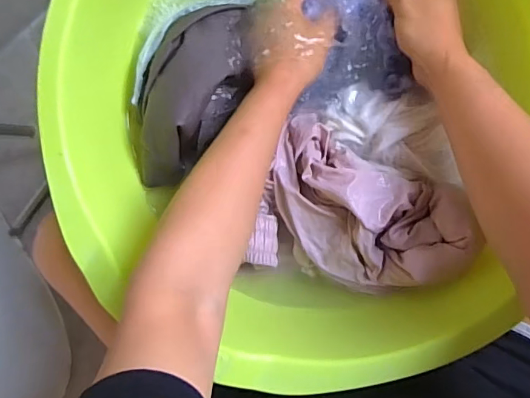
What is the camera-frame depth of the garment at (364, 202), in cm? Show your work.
Edges: (266, 182), (483, 243)
Physical size parallel to the image plane ~ 20.3 cm
Apparent size = sqrt((483 - 266)**2 + (243 - 182)**2) = 225 px
Focal length ~ 470 px
Depth = focal length * physical size / apparent size = 470 * 20.3 / 225 = 42.4 cm
